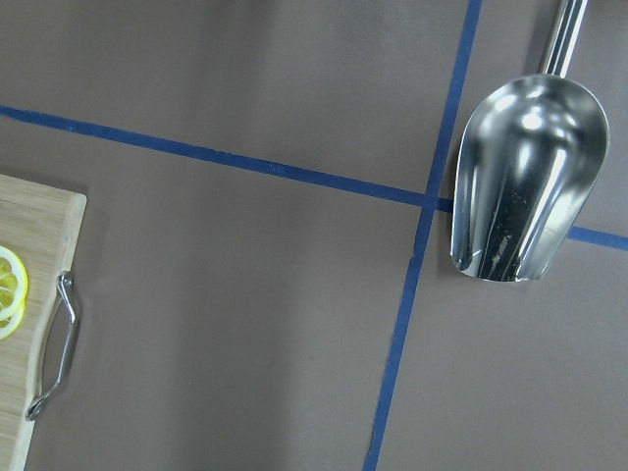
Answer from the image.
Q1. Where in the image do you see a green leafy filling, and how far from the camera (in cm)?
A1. No green leafy filling in view

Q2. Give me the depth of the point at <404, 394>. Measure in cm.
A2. 35.1 cm

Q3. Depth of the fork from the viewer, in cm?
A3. No fork visible

